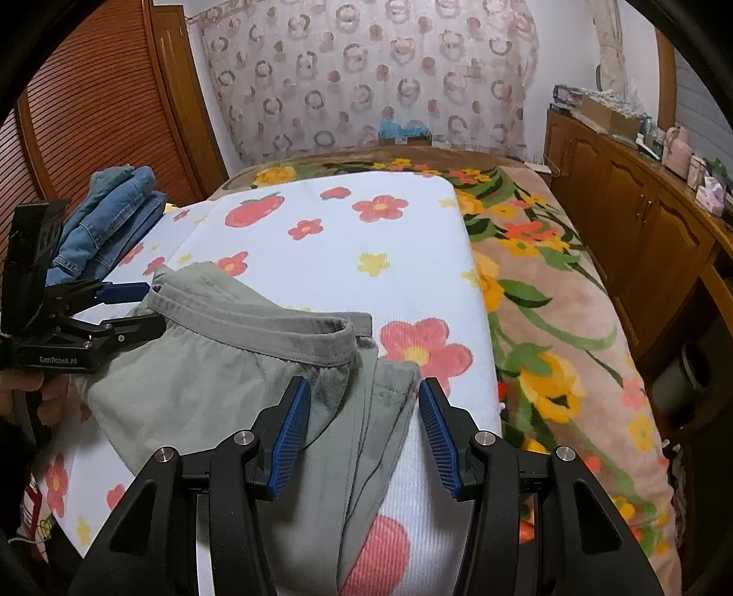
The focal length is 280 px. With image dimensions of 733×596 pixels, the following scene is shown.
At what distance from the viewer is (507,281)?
52.8 cm

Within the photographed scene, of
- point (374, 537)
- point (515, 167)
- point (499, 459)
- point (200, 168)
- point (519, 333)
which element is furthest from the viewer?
point (200, 168)

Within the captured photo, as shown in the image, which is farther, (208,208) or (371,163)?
(371,163)

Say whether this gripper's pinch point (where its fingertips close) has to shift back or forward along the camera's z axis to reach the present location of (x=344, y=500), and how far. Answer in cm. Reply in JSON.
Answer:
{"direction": "back", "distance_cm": 3.3}

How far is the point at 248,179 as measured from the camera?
3.641ft

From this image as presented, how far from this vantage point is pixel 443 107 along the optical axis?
4.545 ft

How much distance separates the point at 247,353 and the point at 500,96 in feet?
6.34

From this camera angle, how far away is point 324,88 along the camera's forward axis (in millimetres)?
1404

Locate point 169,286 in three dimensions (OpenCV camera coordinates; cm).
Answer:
(-14.6, -2.2, 17.8)

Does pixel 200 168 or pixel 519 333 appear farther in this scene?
pixel 200 168

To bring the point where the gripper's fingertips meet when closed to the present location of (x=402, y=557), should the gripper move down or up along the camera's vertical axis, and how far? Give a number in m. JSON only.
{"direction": "down", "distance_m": 0.063}

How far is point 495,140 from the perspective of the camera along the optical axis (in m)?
1.43

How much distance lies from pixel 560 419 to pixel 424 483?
352mm

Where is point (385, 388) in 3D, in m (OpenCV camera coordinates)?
(0.009, 0.033, 0.127)

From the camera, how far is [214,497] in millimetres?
54

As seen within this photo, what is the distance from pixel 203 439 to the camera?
124 mm

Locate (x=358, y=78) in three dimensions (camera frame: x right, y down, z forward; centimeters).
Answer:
(-3.3, -148.0, 133.1)

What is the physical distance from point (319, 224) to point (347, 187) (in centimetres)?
8.2

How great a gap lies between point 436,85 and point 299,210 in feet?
5.61

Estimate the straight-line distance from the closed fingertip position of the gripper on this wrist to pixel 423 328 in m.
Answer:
0.06

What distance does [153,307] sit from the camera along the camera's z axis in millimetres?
175

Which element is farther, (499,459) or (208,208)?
(208,208)

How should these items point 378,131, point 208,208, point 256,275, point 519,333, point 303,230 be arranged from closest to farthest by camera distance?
point 256,275
point 303,230
point 208,208
point 519,333
point 378,131

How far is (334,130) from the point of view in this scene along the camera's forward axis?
162.9cm

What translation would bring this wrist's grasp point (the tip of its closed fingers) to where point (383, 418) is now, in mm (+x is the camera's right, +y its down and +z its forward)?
(7, 8, -10)

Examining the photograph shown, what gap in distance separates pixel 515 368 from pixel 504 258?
284 millimetres

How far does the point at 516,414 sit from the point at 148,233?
0.63m
